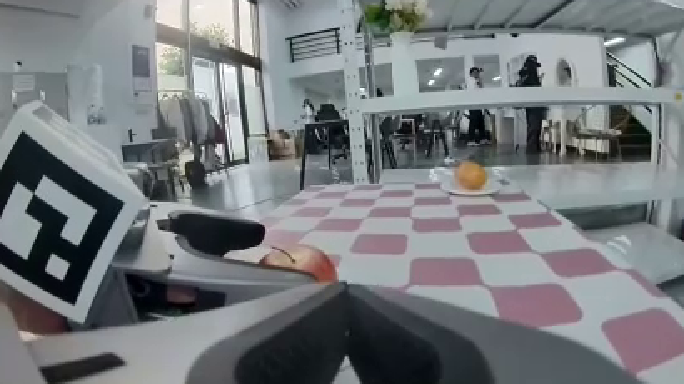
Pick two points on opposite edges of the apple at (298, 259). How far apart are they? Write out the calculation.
Physical span: about 6.1 cm
Endpoints: (270, 251), (336, 270)
Span in the image = sqrt((336 - 270)^2 + (270 - 251)^2) = 69 px
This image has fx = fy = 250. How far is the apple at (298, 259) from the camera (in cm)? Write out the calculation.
Distance = focal length * physical span / span in the image = 250 * 6.1 / 69 = 22.1 cm
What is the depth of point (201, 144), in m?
3.64
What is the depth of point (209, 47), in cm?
421.9
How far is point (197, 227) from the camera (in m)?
0.18
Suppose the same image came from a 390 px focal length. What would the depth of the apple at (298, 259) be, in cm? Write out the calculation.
Distance = focal length * physical span / span in the image = 390 * 6.1 / 69 = 34.5 cm
